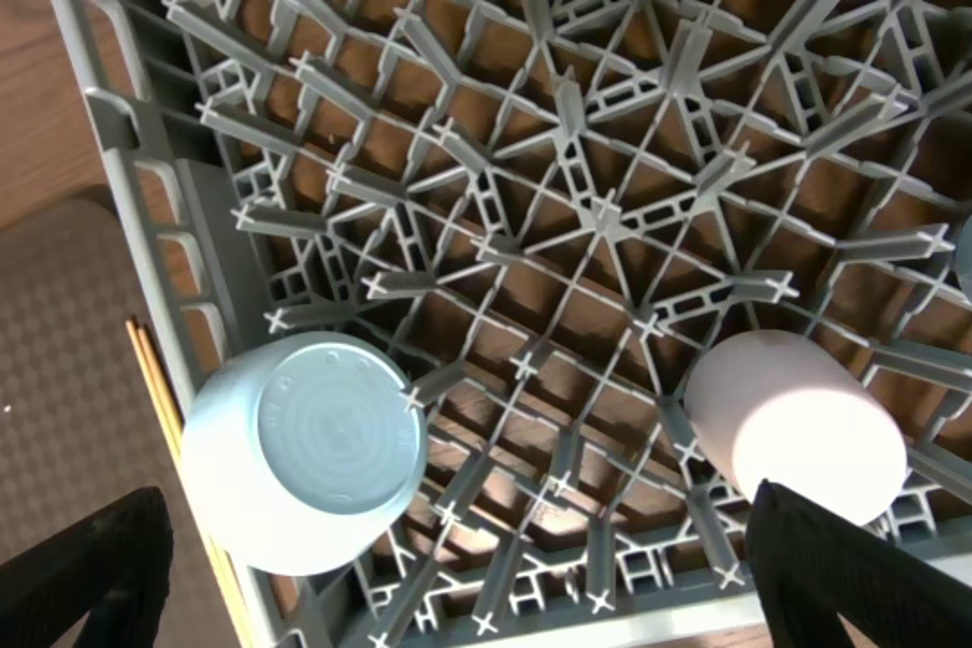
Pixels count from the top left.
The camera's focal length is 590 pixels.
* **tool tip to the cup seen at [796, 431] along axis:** 10.3 centimetres
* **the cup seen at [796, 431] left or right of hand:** right
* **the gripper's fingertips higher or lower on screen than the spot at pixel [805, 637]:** higher
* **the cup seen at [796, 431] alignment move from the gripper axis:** right 11.9 centimetres, down 5.2 centimetres
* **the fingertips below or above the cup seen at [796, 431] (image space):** below
